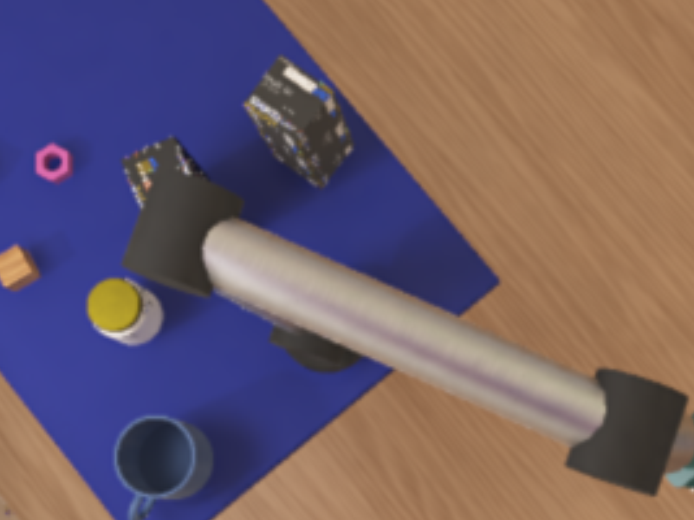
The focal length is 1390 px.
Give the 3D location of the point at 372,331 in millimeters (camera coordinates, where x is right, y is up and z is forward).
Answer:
(23, -62, 1198)

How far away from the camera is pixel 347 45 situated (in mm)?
2548

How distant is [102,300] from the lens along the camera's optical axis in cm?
156.7

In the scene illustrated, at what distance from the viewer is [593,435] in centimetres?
117.8

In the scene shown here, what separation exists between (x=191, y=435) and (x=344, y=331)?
0.40m

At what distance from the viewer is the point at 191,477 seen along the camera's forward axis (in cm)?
152.8

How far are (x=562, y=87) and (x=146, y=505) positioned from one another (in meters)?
1.24

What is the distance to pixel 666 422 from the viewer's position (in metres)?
1.17

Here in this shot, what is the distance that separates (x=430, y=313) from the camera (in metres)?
1.21

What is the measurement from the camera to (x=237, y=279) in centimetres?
121.1

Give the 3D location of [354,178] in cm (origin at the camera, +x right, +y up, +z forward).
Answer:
(1.0, 9.7, 166.4)

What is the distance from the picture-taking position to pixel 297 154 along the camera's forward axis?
1.53 m

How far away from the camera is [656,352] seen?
7.830ft

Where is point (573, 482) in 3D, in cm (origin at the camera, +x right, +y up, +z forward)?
(39.0, -38.2, 236.1)

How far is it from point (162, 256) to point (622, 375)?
40.8 centimetres

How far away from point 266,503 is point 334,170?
0.93 m
